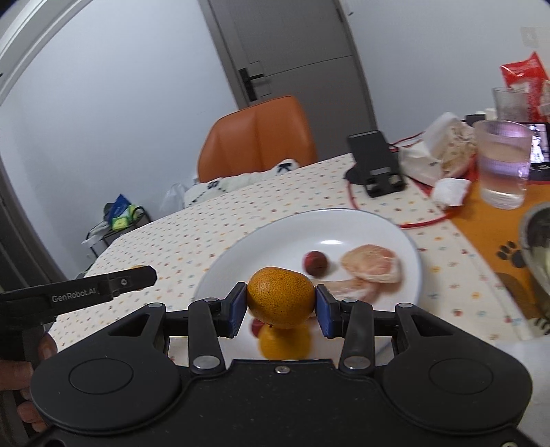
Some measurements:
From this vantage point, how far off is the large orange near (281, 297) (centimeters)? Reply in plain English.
The large orange near (281, 297) appears at a camera distance of 12.5 cm.
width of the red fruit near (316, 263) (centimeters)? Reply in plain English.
The estimated width of the red fruit near (316, 263) is 2.5 cm.
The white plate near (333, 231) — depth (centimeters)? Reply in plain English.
From the viewpoint of this photo, the white plate near (333, 231) is 28.0 cm away.
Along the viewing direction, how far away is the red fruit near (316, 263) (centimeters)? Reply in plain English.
Relative to the camera, the red fruit near (316, 263) sits at a depth of 24.4 cm.
